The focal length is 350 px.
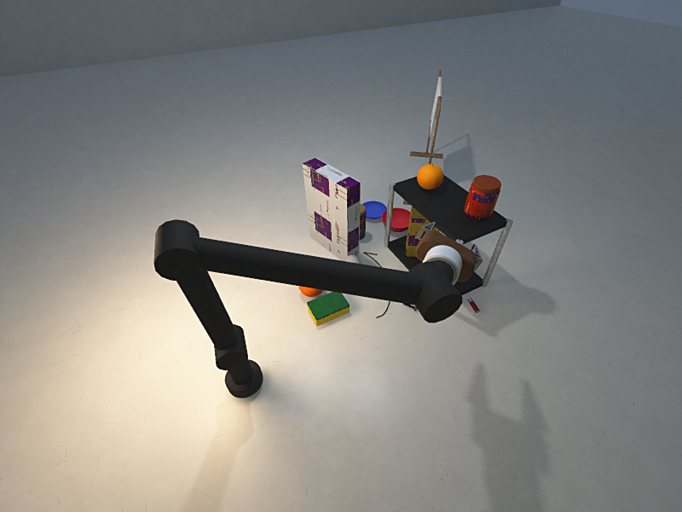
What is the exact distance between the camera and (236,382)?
85.3 cm

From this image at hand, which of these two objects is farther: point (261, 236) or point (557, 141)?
point (557, 141)

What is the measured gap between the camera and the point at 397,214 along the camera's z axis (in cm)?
136.3

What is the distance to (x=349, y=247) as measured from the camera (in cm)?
115.7

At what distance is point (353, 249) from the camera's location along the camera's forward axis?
46.35 inches

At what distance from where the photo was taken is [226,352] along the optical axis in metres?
0.739

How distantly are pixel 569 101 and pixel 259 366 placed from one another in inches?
97.16

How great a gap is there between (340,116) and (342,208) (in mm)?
1274

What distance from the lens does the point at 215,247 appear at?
1.809 ft

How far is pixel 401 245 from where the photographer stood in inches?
48.98

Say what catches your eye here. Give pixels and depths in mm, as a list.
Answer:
- bowl [374, 209]: 1422 mm
- box [332, 207]: 1093 mm
- jar [482, 197]: 896 mm

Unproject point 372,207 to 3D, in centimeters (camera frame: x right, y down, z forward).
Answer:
(12.8, -19.8, 142.6)

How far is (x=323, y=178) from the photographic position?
105.3cm

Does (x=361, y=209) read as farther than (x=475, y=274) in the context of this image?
Yes

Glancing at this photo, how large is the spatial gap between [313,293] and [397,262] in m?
0.330

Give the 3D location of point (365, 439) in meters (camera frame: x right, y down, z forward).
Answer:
(0.056, 0.421, 0.796)

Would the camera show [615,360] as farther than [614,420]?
Yes

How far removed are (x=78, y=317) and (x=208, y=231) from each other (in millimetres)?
494
